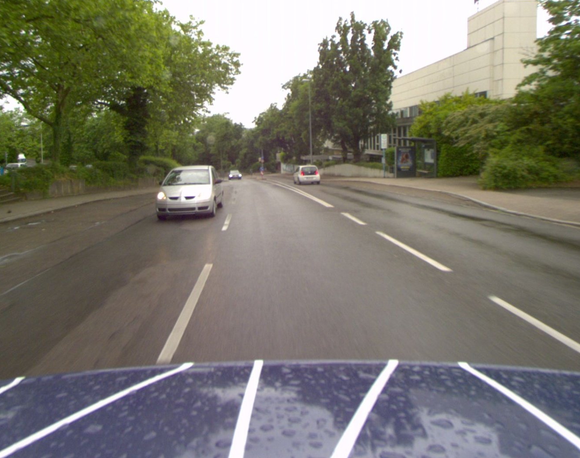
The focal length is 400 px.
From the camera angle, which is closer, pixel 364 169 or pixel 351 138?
pixel 364 169

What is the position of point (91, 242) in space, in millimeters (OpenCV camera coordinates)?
(-4517, 312, 8865)

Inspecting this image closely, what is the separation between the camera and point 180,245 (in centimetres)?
831

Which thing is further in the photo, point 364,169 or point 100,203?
point 364,169

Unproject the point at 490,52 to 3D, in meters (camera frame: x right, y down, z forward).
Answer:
(17.15, -15.23, 33.77)

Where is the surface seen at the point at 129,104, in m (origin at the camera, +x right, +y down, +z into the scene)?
(-10.91, -8.31, 25.12)

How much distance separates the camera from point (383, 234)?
29.4ft

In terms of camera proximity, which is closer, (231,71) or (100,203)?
(100,203)

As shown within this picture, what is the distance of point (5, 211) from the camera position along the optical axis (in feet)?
43.1

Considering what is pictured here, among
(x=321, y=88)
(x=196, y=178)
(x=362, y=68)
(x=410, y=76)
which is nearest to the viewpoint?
(x=196, y=178)

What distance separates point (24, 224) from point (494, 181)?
17.5 metres

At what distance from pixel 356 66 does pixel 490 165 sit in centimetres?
2244

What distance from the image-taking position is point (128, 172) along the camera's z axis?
24.9m

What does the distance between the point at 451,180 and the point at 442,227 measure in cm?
1609

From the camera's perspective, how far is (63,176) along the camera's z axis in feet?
60.5

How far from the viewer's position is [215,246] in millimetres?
8075

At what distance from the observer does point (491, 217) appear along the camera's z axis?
1129 cm

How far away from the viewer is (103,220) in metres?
12.3

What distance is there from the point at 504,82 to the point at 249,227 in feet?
104

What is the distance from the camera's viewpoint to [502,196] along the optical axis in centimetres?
1584

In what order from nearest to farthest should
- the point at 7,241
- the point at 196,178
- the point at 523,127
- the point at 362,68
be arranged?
the point at 7,241, the point at 196,178, the point at 523,127, the point at 362,68

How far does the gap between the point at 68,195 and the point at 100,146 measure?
54.2 m

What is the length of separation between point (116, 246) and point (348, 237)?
495 centimetres
